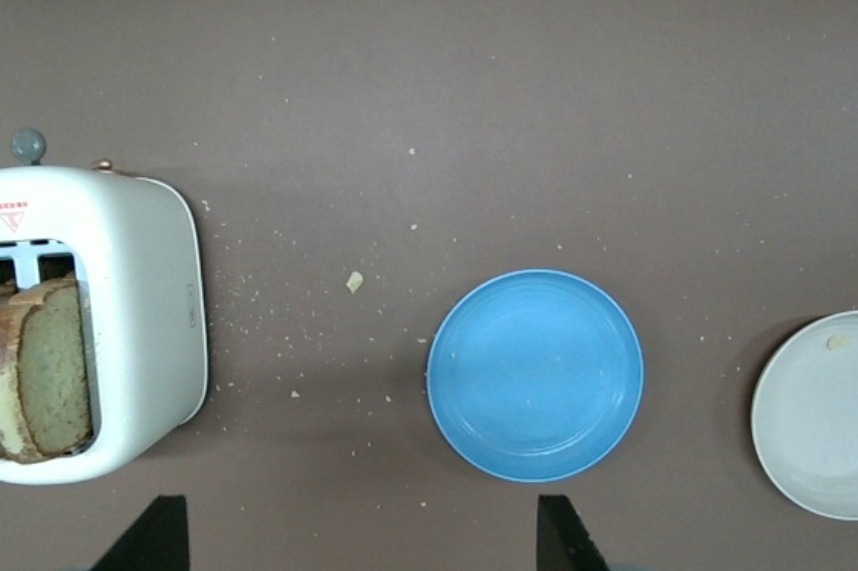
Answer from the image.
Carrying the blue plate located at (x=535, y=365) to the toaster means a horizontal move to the left in the frame.
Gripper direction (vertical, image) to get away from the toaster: down.
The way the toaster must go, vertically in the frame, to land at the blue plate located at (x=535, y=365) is down.
